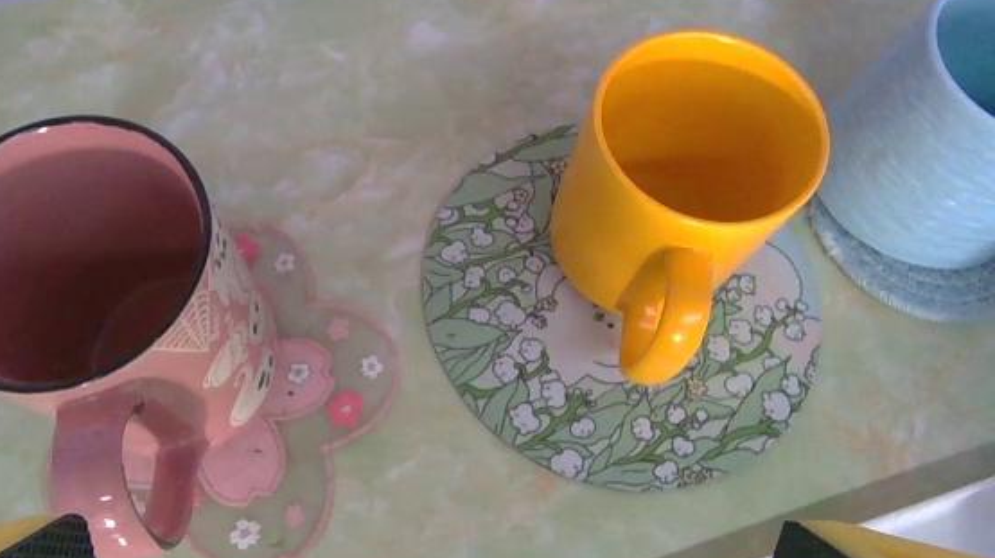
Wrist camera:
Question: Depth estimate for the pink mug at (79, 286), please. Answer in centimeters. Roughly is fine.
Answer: 27 centimeters

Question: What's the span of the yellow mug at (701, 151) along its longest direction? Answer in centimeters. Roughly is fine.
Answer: 12 centimeters

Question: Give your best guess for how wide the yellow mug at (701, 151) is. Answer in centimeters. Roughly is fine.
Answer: 7 centimeters

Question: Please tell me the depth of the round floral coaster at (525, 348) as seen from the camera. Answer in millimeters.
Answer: 311 millimeters

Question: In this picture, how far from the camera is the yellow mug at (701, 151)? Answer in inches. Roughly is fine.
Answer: 12 inches

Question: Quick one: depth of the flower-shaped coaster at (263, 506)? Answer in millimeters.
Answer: 286 millimeters

